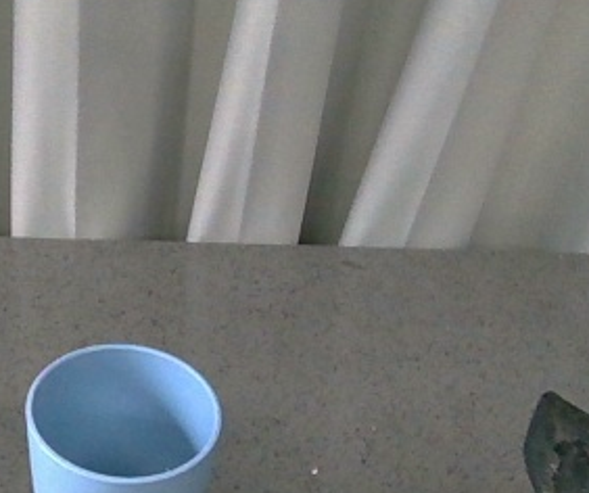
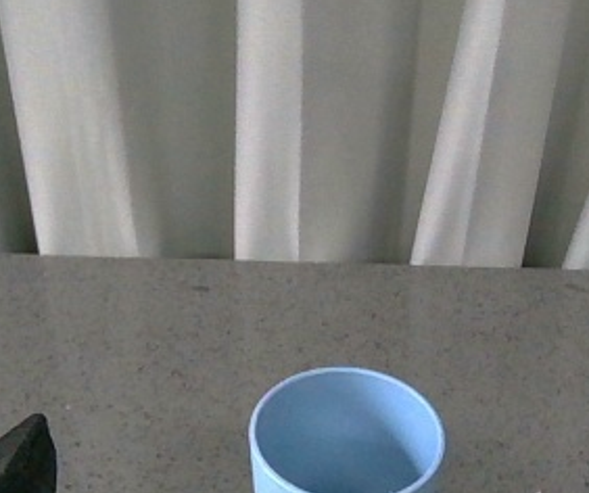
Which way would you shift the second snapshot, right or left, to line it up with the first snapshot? left
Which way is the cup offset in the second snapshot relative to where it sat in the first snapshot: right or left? right
